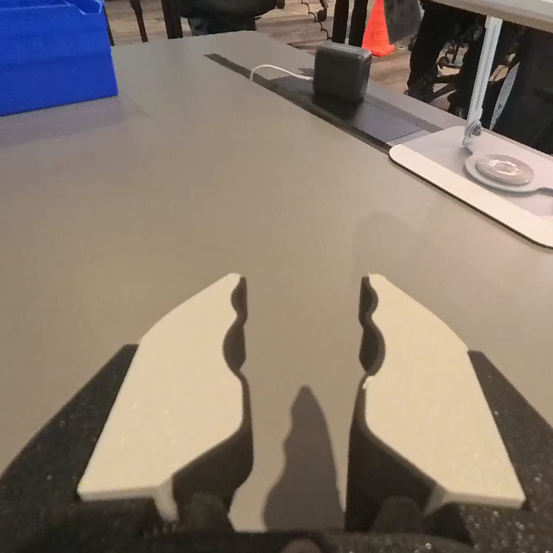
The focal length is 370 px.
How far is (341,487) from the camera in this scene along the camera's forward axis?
18.2 centimetres

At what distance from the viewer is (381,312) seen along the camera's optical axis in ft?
0.34

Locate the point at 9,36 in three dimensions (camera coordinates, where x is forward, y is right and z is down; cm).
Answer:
(45.1, -28.5, -25.5)

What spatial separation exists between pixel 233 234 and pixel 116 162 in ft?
0.58

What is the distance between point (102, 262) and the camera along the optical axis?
308 mm

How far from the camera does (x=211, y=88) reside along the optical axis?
591mm

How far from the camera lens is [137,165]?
42.1 centimetres

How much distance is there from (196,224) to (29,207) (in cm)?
15.0

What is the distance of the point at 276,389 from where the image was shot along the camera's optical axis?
225 millimetres

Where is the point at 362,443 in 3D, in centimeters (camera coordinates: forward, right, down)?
(6.9, 1.7, 3.3)

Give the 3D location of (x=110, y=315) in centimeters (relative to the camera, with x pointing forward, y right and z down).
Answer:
(26.7, -11.4, 2.9)

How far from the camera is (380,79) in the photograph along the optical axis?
306.2 centimetres

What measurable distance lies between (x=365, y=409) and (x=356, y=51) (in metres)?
0.58

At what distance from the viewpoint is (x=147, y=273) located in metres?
0.30

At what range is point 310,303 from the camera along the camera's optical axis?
27.7cm
